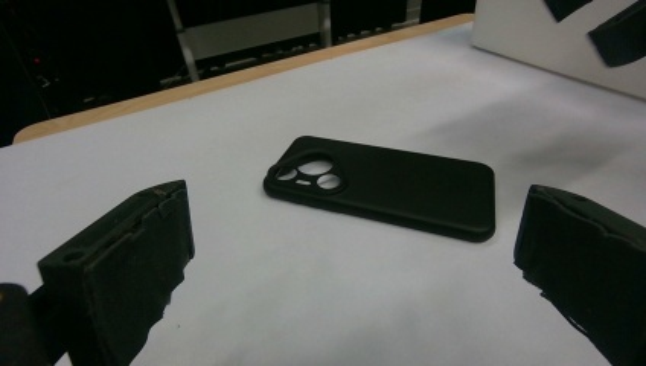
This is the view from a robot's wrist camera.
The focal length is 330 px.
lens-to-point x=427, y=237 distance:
8.4 inches.
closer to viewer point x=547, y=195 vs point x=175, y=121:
Point x=547, y=195.
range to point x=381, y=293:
7.3 inches.
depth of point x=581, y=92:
13.9 inches.
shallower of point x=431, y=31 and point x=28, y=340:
Point x=28, y=340.
